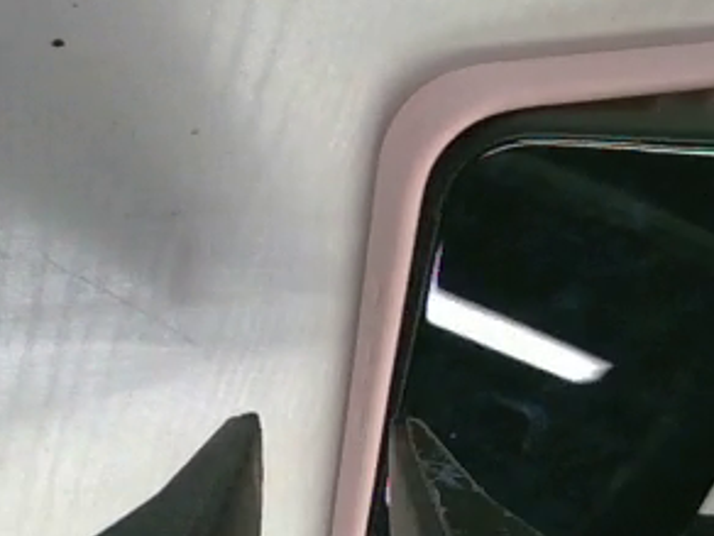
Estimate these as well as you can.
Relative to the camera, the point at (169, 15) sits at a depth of 12.0 cm.
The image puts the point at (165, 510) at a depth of 10.1 cm.
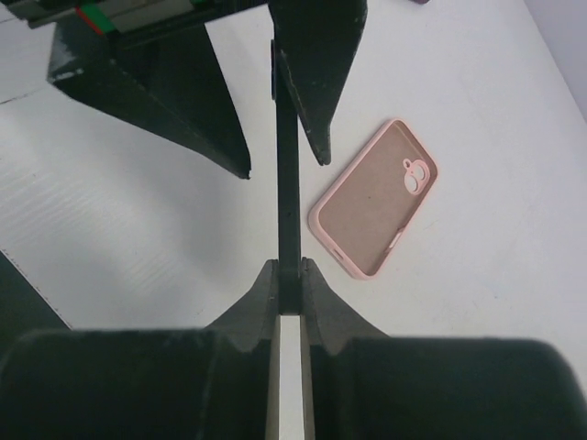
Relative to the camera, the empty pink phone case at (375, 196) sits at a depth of 31.6 cm.
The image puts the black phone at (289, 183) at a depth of 12.3 cm.
